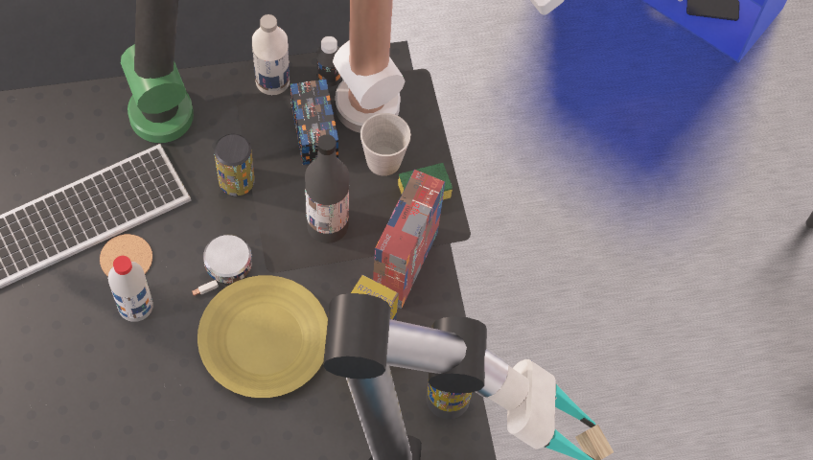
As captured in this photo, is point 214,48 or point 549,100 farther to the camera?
point 549,100

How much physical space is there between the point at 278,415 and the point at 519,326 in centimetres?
115.1

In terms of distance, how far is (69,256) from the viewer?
2.519m

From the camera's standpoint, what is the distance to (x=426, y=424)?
241.4 centimetres

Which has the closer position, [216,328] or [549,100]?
[216,328]

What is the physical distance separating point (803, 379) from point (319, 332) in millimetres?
1480

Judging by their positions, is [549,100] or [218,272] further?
[549,100]

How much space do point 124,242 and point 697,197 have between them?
1.670 metres

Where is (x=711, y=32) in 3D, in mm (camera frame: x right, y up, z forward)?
(837, 542, 3853)

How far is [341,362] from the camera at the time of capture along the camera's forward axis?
5.786ft

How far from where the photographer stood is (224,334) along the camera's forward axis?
2464 mm

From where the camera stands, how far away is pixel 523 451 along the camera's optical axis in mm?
3303

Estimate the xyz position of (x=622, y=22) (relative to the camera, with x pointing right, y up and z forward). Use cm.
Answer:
(59.4, 57.0, 386.2)

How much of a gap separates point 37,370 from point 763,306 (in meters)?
1.865

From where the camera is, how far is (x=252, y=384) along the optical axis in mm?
2418

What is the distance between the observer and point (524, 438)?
2.012m

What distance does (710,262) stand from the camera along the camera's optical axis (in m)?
3.547
